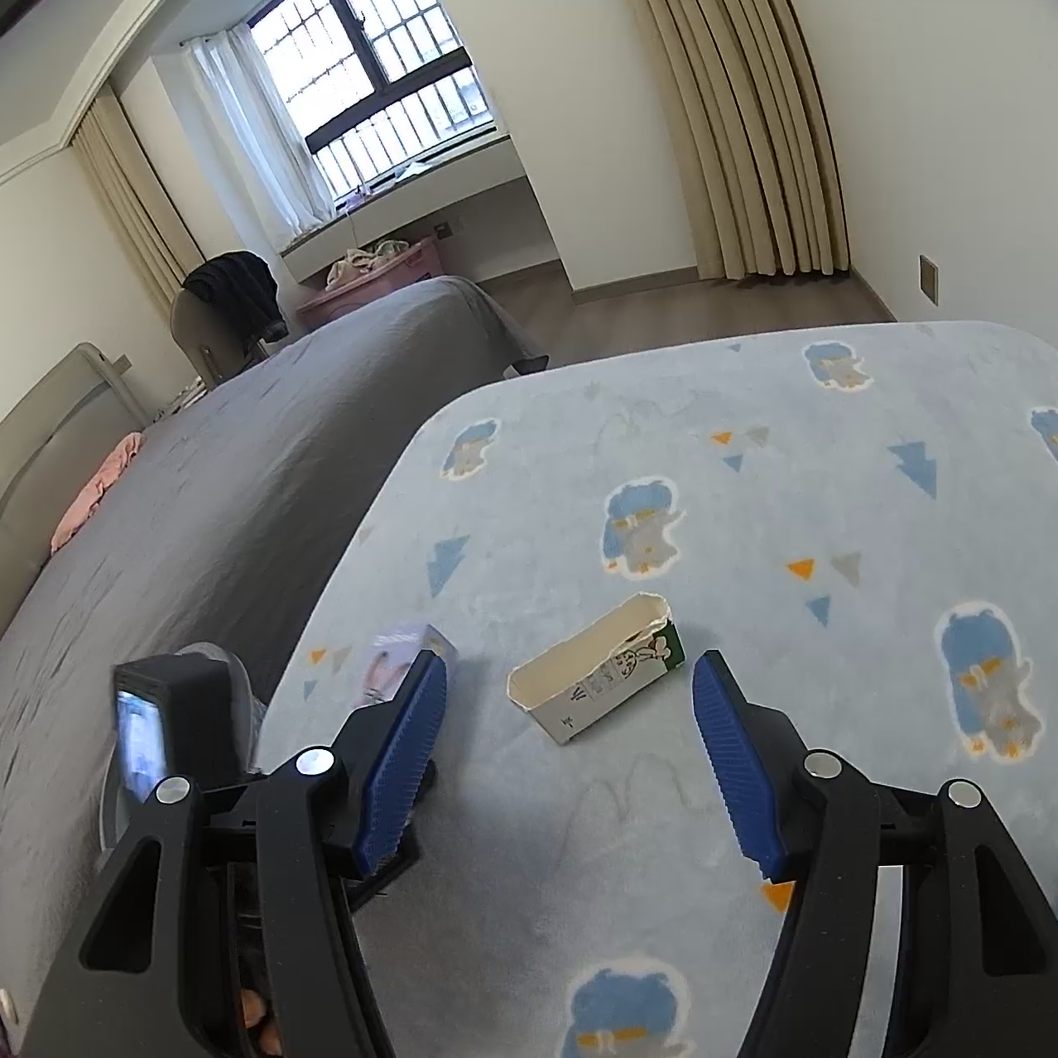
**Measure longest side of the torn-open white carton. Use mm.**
roughly 79mm

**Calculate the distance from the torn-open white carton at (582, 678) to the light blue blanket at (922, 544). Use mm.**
roughly 210mm

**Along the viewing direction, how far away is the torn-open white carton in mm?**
roughly 229mm

